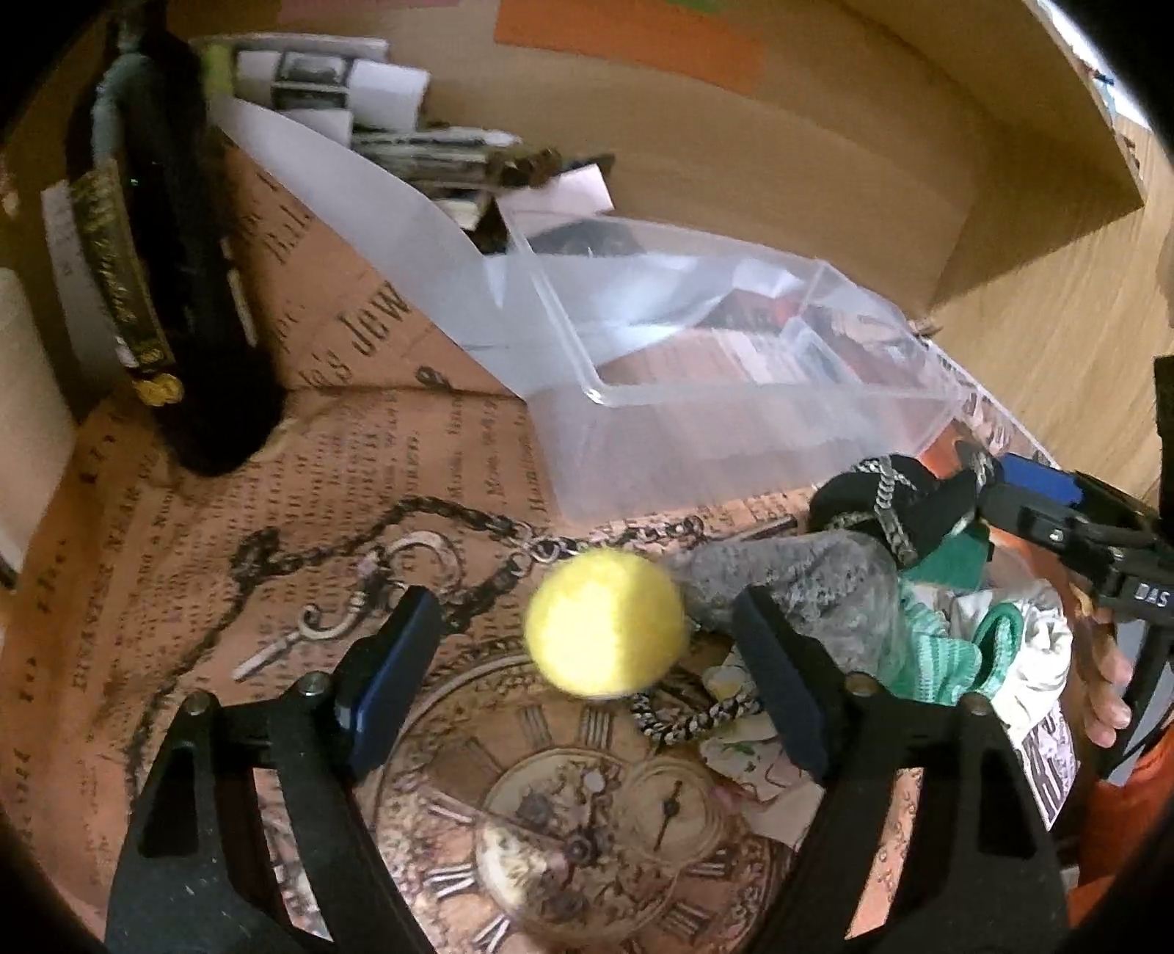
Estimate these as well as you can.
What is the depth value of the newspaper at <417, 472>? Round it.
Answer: about 7 inches
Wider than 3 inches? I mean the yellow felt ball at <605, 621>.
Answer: no
